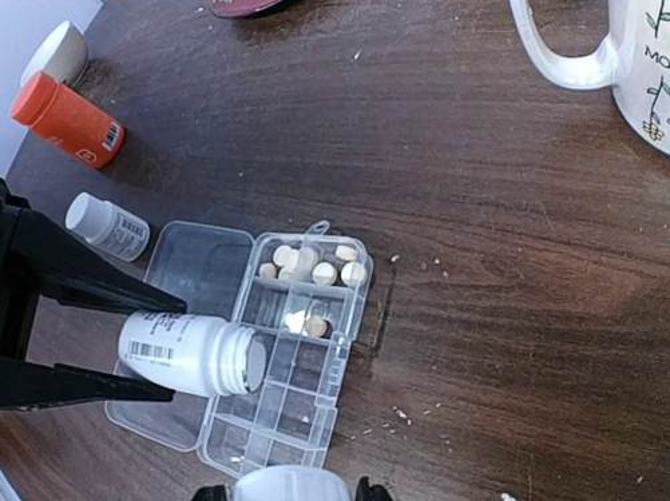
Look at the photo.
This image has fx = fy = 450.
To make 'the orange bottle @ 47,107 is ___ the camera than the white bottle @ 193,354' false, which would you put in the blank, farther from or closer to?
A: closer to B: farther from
A

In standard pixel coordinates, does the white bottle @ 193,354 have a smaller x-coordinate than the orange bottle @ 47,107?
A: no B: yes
A

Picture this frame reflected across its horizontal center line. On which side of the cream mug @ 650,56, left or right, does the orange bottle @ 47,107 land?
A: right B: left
B

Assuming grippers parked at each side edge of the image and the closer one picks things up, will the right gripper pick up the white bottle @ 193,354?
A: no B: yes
A

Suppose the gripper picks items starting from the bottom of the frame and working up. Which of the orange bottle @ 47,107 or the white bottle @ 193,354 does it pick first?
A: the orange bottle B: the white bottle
B

